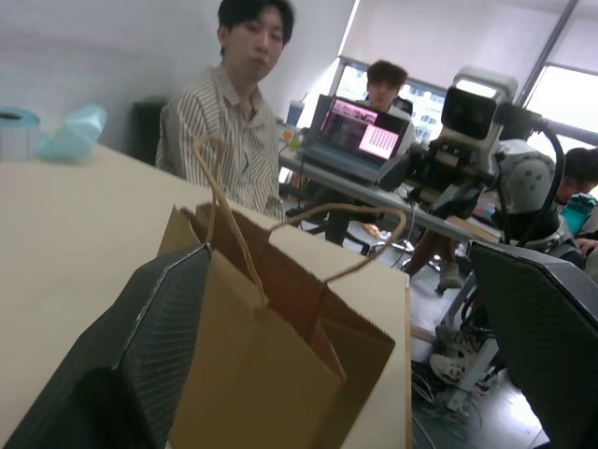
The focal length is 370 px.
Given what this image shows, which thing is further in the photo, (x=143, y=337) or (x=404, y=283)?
(x=404, y=283)

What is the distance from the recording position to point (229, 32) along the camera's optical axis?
35.88 inches

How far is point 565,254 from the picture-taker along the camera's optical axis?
38.2cm

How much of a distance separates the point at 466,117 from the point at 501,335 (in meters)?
0.264

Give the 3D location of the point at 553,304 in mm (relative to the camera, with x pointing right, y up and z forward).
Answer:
(48, -15, 69)

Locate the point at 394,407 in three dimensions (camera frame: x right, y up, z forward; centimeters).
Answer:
(10.4, -19.6, 39.7)

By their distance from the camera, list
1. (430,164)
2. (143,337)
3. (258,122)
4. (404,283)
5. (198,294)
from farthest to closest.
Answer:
1. (258,122)
2. (404,283)
3. (430,164)
4. (198,294)
5. (143,337)

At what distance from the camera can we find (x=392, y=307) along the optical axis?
60.1 cm

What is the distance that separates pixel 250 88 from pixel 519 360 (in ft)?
3.297

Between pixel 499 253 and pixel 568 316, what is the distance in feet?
0.081

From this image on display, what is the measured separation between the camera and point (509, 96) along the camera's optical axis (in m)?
0.306

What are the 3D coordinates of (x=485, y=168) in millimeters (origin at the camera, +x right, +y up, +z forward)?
(164, 51, 322)

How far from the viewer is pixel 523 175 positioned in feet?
1.224

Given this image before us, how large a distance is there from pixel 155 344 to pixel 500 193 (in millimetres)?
411

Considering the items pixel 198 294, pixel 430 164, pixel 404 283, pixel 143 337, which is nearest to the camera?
pixel 143 337

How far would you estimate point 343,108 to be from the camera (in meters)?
1.237

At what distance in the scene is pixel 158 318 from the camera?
0.067m

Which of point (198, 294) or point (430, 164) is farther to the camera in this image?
point (430, 164)

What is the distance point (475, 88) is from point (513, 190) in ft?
0.444

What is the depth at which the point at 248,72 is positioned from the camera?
3.111 feet

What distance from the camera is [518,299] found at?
8.0 centimetres

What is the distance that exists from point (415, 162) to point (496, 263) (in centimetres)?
27.3

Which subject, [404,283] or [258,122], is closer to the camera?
[404,283]
